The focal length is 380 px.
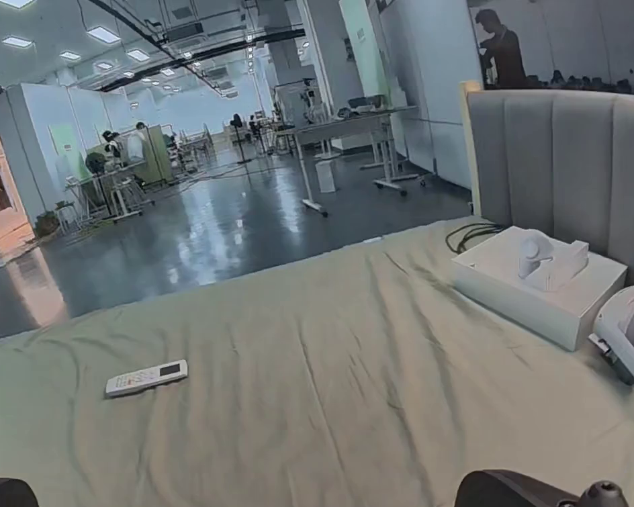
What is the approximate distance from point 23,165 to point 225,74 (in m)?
4.13

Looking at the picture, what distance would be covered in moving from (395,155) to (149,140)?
4576mm

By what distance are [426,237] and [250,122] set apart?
6.08 meters

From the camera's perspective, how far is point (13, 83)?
5422mm

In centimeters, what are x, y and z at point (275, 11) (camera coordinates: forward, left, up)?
(637.1, 57.8, 460.3)

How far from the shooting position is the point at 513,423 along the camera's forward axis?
41.4 centimetres

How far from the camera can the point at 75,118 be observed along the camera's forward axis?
621.3 cm

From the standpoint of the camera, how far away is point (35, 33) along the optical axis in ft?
16.63

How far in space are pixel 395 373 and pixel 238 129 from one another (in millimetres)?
6489

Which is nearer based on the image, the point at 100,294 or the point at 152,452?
the point at 152,452

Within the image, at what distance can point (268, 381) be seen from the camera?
1.881 feet

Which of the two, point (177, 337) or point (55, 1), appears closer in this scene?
point (177, 337)

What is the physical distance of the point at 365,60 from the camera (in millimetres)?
3958

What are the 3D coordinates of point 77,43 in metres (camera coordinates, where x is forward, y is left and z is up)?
(5.816, 4.390, 4.339)

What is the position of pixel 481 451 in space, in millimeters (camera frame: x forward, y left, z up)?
(387, -202, -220)

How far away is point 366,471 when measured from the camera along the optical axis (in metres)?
0.39

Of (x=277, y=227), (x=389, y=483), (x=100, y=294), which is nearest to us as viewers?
(x=389, y=483)

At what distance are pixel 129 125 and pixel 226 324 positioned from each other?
22.956 ft

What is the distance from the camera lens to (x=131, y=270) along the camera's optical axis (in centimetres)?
304.5

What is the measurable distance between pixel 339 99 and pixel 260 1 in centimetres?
280.9

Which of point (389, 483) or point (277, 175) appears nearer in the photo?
point (389, 483)

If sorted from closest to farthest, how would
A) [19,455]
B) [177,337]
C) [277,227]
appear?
[19,455], [177,337], [277,227]

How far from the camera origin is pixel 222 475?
1.335 feet
